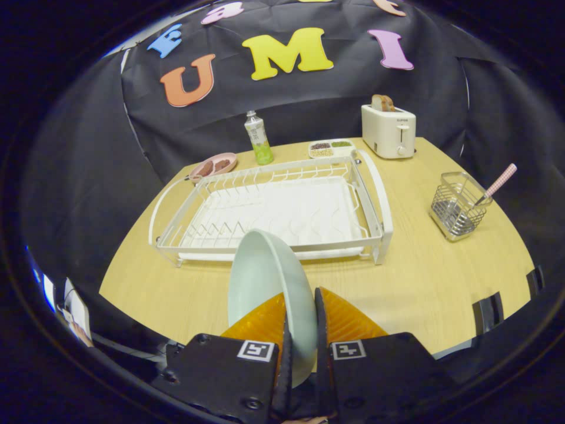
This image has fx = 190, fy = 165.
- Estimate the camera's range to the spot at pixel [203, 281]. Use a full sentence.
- In camera coordinates, the spot at pixel [203, 281] has a depth of 30.2 centimeters.
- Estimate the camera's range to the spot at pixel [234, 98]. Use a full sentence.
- In camera coordinates, the spot at pixel [234, 98] has a depth of 68.9 centimeters.
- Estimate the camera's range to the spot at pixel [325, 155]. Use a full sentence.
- In camera coordinates, the spot at pixel [325, 155] has a depth of 57.3 centimeters.
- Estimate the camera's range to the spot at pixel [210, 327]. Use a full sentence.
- In camera coordinates, the spot at pixel [210, 327] has a depth of 22.4 centimeters.
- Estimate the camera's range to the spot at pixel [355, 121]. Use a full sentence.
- In camera coordinates, the spot at pixel [355, 121] has a depth of 70.4 centimeters.
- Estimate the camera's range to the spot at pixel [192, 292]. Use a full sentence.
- In camera coordinates, the spot at pixel [192, 292] has a depth of 28.6 centimeters.
